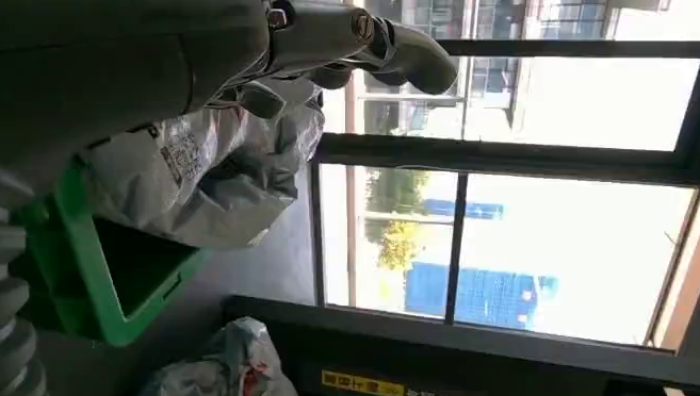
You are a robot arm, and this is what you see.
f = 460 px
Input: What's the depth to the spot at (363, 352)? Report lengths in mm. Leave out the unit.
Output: 457
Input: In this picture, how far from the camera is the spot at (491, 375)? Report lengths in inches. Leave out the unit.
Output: 17.0
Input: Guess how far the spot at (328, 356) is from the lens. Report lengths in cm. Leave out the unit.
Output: 46.7
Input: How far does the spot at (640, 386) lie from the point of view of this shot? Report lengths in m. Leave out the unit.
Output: 0.401
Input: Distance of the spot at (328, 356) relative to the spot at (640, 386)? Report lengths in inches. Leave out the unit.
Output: 11.3
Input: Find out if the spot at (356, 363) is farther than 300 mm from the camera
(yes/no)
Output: Yes.
